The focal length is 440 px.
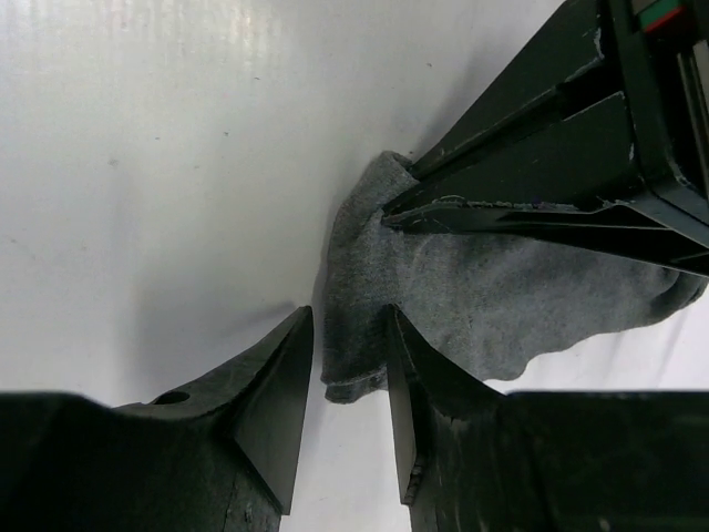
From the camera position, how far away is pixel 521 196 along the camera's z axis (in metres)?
0.099

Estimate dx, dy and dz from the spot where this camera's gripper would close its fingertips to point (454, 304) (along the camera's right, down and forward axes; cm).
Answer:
(4.3, -0.2, 3.2)

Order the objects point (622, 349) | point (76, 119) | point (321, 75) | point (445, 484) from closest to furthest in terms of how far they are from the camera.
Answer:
1. point (445, 484)
2. point (76, 119)
3. point (321, 75)
4. point (622, 349)

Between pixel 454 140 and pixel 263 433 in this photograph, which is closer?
pixel 263 433

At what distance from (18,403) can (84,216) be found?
0.337 ft

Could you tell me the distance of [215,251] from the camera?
139 millimetres

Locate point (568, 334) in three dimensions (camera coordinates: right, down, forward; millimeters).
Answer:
(103, 35, 217)

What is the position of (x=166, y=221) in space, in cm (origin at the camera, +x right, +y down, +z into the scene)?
(-5.9, -1.3, 13.0)

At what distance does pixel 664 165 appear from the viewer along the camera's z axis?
0.073 m

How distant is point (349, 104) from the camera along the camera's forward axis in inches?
5.57

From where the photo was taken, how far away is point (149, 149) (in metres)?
0.121

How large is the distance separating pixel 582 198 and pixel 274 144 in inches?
3.55

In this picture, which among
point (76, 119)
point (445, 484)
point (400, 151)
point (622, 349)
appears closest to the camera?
point (445, 484)

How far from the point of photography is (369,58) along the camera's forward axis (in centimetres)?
13.9

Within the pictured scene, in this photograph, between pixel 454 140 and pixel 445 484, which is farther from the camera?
pixel 454 140

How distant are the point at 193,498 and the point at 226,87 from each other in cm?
10.7

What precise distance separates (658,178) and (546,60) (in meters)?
0.042

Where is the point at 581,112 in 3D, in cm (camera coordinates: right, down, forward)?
(4.5, -3.1, 8.9)

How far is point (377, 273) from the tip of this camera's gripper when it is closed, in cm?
2.0

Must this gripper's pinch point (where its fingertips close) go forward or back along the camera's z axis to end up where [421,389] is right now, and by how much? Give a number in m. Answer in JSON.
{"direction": "back", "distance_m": 0.069}

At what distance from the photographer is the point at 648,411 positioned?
33 millimetres

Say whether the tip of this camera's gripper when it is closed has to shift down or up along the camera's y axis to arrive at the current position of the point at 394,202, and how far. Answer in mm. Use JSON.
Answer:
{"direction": "up", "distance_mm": 39}

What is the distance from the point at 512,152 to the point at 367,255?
0.064 meters

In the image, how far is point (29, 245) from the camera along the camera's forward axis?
0.117 metres

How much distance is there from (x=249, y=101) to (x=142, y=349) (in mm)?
85

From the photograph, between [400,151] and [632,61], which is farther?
[400,151]

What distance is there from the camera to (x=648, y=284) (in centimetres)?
22.2
